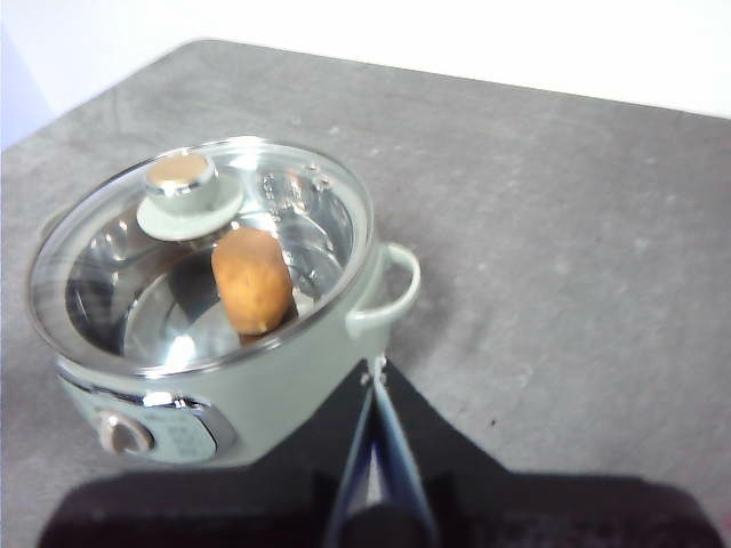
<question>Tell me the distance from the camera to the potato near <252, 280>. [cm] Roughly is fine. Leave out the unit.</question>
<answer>38</answer>
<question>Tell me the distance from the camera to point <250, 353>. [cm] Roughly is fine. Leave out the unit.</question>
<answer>29</answer>
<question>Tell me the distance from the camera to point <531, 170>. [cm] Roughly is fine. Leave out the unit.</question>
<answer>62</answer>
